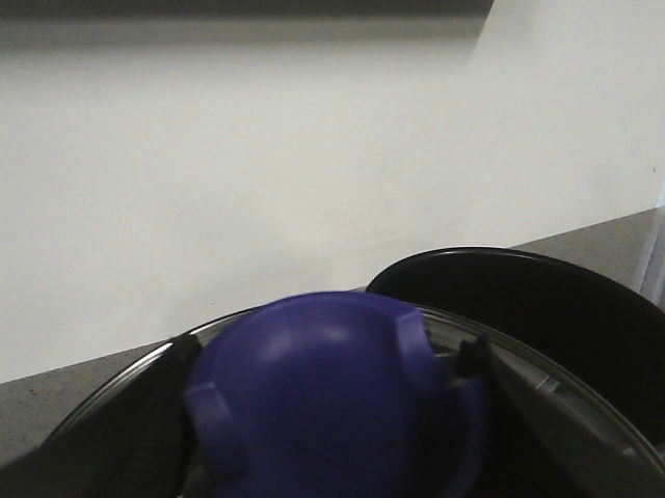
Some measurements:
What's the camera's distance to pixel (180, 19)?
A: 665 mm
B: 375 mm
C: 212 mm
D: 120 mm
B

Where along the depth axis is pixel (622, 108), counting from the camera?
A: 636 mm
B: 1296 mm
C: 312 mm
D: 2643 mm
A

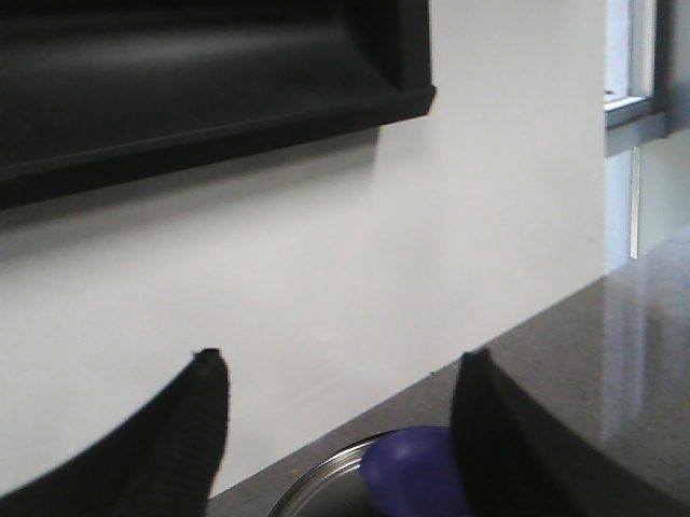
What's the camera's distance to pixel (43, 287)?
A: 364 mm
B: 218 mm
A

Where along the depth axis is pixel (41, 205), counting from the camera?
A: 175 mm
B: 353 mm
B

